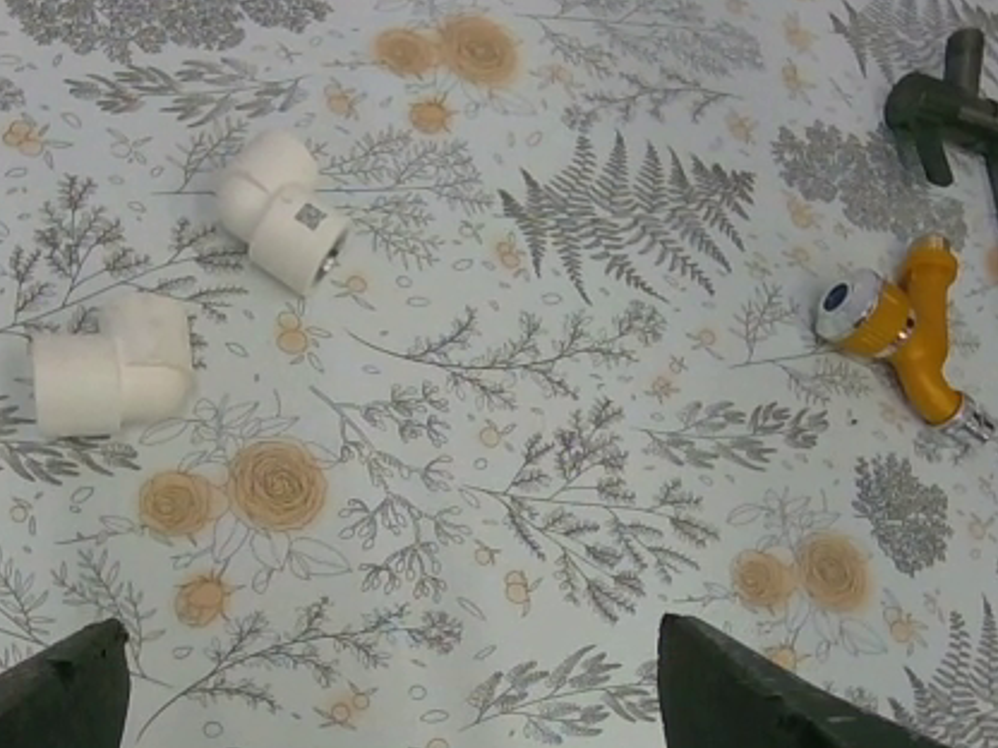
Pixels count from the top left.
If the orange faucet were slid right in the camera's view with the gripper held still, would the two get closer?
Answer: No.
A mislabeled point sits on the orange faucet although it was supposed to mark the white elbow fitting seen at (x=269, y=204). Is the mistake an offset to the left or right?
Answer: Right.
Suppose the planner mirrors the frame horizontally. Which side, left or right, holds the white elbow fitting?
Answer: Right.
